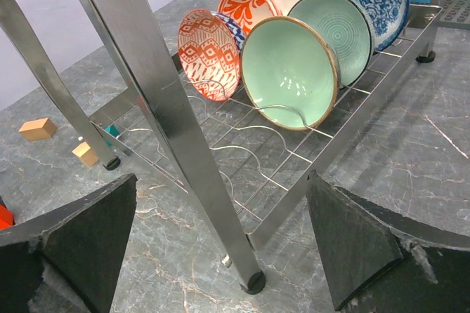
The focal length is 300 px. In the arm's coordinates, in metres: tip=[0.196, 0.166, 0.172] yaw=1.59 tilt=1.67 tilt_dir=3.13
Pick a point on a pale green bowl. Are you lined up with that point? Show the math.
Pale green bowl: at (290, 70)
Where the gripper would land, going straight down: (269, 294)
Gap right in the image ~ 0.057 m
Gap up in the image ~ 0.196 m
Image right, in the arm's axes = (cos(yaw), sin(yaw)) = (cos(1.59), sin(1.59)) = (-0.019, 1.000)
Image up, in the arm's axes = (-sin(yaw), cos(yaw)) = (-1.000, -0.019)
Move = gap right * image right + gap up * image up = 0.057 * (-0.019, 1.000) + 0.196 * (-1.000, -0.019) = (-0.197, 0.053) m
Goal = tip + move = (0.196, 0.166) + (-0.197, 0.053) = (-0.001, 0.219) m
Length of the move = sqrt((-0.197)**2 + 0.053**2) = 0.204 m
Lined up (within 0.02 m)? 0.204 >= 0.02, so no
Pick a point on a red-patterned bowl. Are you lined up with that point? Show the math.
Red-patterned bowl: at (207, 49)
Where the gripper would land, going straight down: (269, 294)
Gap right in the image ~ -0.043 m
Gap up in the image ~ 0.308 m
Image right, in the arm's axes = (cos(yaw), sin(yaw)) = (cos(1.59), sin(1.59)) = (-0.019, 1.000)
Image up, in the arm's axes = (-sin(yaw), cos(yaw)) = (-1.000, -0.019)
Move = gap right * image right + gap up * image up = -0.043 * (-0.019, 1.000) + 0.308 * (-1.000, -0.019) = (-0.307, -0.049) m
Goal = tip + move = (0.196, 0.166) + (-0.307, -0.049) = (-0.111, 0.117) m
Length of the move = sqrt((-0.307)**2 + (-0.049)**2) = 0.311 m
Lined up (within 0.02 m)? 0.311 >= 0.02, so no
